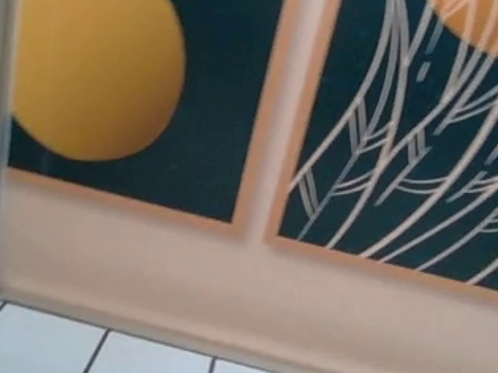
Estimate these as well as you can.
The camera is 35.0 cm above the floor.
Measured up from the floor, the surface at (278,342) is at 0.0 cm.
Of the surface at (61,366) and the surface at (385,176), the surface at (61,366) is lower.
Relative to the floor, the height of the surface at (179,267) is 5.6 cm.
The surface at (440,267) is 12.1 cm above the floor.
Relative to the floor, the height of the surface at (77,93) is 19.9 cm.
